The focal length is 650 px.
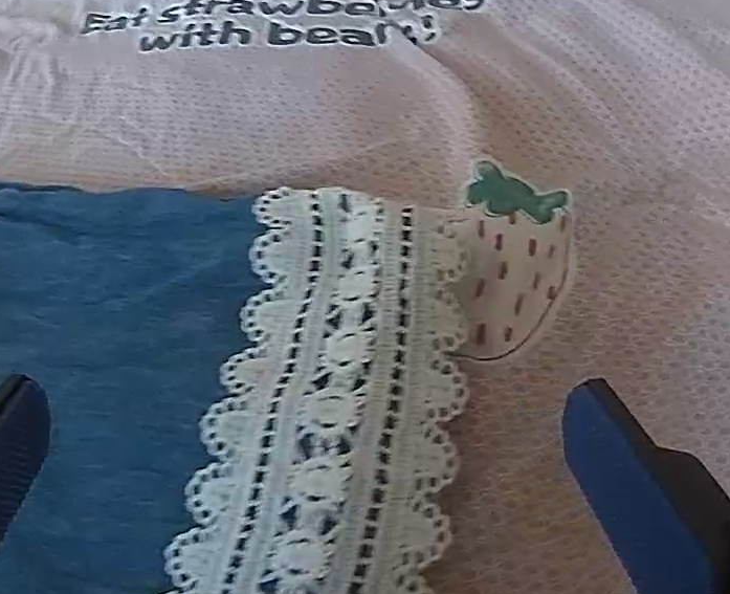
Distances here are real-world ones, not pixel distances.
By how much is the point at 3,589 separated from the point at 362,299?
14.1cm

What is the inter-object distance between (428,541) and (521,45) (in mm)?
222

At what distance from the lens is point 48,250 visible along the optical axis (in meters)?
0.226

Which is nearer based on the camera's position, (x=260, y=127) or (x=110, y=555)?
(x=110, y=555)

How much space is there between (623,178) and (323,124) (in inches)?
5.05

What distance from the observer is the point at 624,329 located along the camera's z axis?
0.188 m

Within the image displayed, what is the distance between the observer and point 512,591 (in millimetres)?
153

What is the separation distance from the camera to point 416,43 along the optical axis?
0.293m

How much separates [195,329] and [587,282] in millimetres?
125

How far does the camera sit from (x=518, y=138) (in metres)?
0.243

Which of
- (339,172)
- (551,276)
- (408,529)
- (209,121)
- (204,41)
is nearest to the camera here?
(408,529)

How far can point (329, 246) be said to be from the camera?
0.192 meters

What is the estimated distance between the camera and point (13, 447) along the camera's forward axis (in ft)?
0.304

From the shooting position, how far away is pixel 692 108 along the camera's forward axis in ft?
0.780

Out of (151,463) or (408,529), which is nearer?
(408,529)

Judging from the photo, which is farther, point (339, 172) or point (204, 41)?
point (204, 41)

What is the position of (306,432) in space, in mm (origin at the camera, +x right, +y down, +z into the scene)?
(-15, 36, 166)

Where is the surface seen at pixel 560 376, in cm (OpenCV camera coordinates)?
(5.8, 2.4, 18.3)

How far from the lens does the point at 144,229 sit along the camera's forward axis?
0.217 meters

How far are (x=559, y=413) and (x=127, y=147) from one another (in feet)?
0.737

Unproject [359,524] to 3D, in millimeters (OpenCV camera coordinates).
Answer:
(0, 56, 150)

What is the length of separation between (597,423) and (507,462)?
72 millimetres

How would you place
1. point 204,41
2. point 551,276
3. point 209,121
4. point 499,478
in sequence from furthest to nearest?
point 204,41 > point 209,121 > point 551,276 > point 499,478
